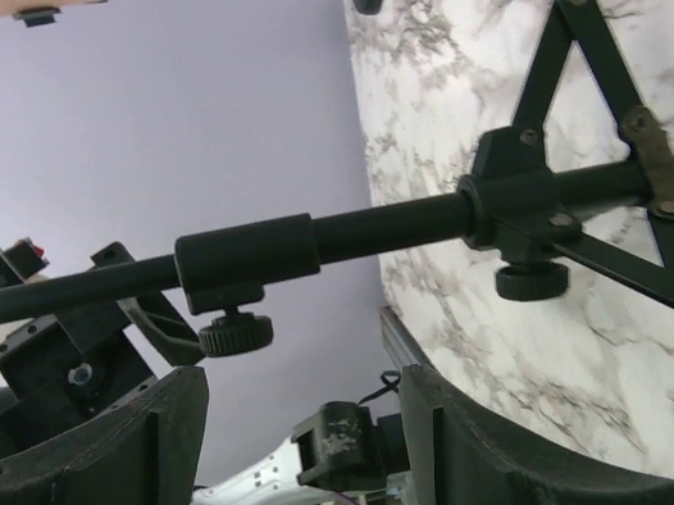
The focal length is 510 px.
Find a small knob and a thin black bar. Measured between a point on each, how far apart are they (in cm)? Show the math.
Small knob: pixel (541, 281), depth ≈ 14.9 cm
Thin black bar: pixel (538, 92), depth ≈ 14.6 cm
Difference across the image ≈ 5.5 cm
Depth difference = 14.9 - 14.6 = 0.3 cm
Total distance = √(difference across the image² + depth difference²) = √(5.5² + 0.3²) = 5.5 cm
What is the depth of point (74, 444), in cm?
8.7
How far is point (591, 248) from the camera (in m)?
0.14
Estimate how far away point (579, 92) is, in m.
0.20
